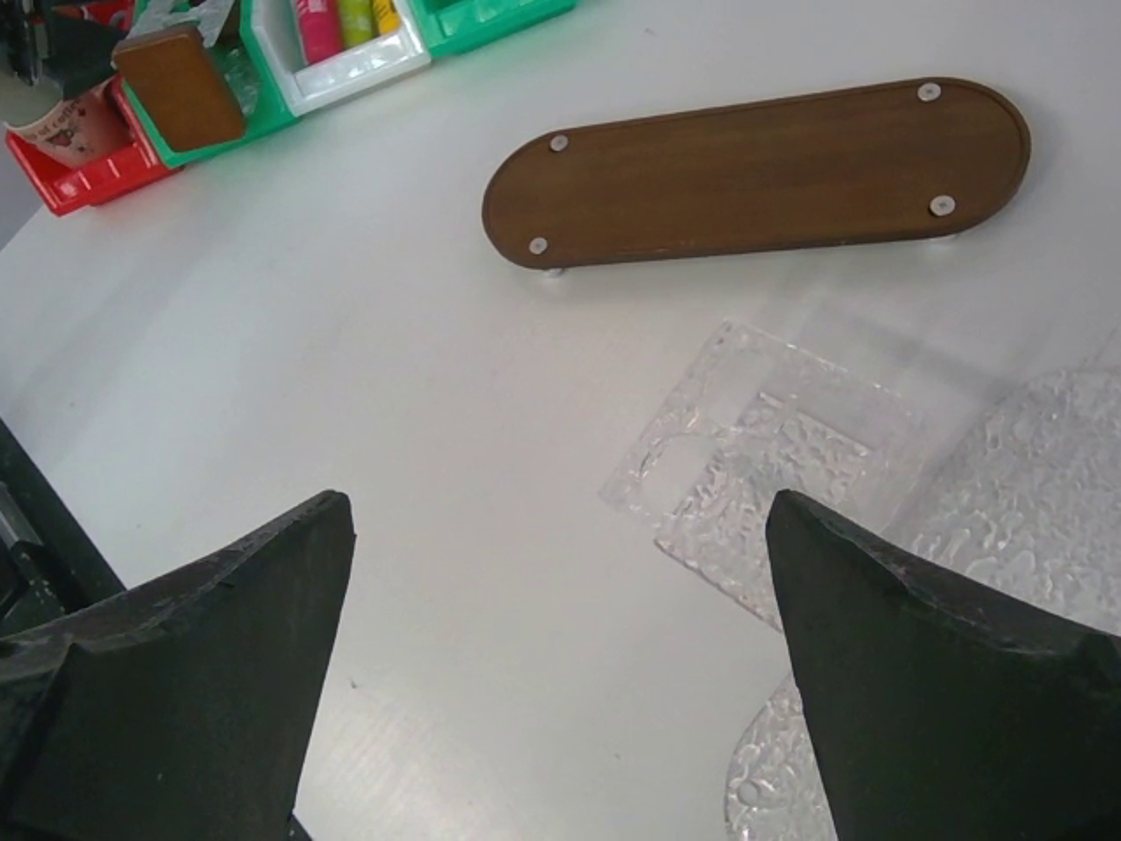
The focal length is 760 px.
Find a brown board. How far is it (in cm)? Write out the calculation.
Location: (885, 162)
Endpoints: (486, 195), (1029, 149)
Apparent size = √((1029 − 486)² + (195 − 149)²) = 545 px
Real size ≈ 30.5 cm
Depth = focal length × real size / apparent size = 760 × 30.5 / 545 = 42.5 cm
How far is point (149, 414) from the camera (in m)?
0.552
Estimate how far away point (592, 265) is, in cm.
45.0
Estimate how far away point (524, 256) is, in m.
0.459
